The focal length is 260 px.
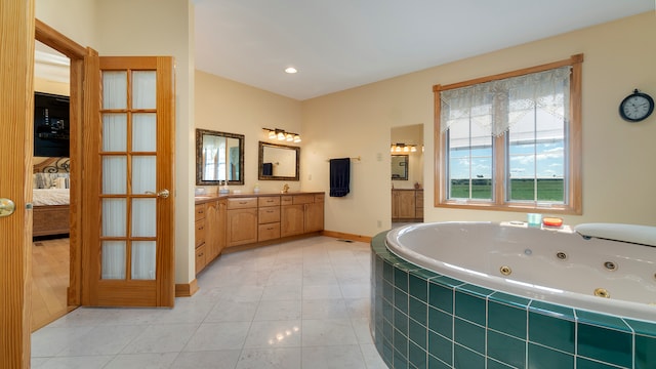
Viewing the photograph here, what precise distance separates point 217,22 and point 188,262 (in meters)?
2.29

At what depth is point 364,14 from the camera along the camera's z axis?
7.95ft

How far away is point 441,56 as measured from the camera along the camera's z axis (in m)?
3.23

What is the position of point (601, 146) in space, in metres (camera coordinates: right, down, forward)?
(2.68, -0.38, 2.53)

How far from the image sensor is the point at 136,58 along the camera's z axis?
6.51ft

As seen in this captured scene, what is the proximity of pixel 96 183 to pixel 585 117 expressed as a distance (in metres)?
4.46

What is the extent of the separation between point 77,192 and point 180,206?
2.32 ft

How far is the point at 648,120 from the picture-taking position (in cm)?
234

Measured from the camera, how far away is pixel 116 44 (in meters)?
2.11

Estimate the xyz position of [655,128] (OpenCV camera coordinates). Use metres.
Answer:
(2.94, -0.50, 2.31)

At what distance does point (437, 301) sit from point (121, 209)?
2.30 m

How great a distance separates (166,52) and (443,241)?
2.84 meters

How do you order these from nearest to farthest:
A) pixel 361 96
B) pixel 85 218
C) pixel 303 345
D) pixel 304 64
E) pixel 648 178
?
pixel 303 345
pixel 85 218
pixel 648 178
pixel 304 64
pixel 361 96

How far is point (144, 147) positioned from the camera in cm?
203

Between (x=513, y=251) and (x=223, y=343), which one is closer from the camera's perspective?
(x=223, y=343)

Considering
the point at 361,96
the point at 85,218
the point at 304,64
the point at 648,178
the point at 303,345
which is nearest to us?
the point at 303,345

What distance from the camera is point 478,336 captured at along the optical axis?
925mm

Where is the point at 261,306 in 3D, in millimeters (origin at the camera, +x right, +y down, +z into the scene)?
(-511, 946, 1988)

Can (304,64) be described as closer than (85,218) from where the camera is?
No

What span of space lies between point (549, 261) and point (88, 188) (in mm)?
3556

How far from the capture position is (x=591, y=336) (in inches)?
29.3

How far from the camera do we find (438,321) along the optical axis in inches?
40.8

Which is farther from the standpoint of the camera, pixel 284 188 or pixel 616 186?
pixel 284 188
